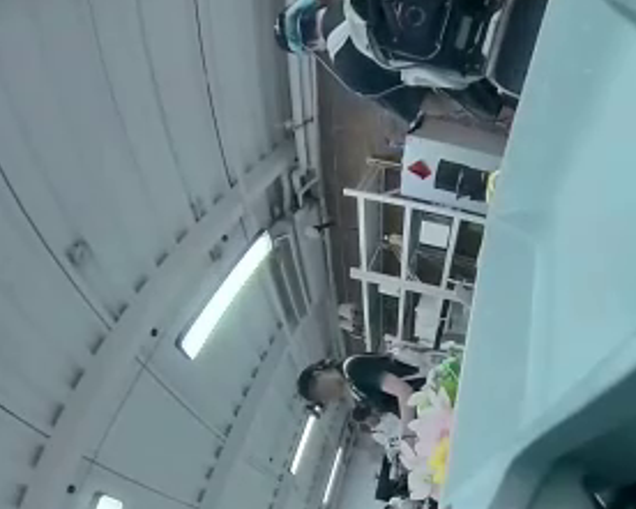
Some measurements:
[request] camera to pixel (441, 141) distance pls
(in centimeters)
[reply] 267.7 centimeters.
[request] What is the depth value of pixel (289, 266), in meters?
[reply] 4.202 meters.
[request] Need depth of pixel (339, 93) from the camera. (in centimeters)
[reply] 346.0 centimeters.
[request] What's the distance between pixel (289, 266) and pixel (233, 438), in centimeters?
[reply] 200.8 centimeters.
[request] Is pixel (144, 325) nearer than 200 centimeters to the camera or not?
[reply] No.
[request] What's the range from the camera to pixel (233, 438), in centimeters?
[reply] 367.4 centimeters.
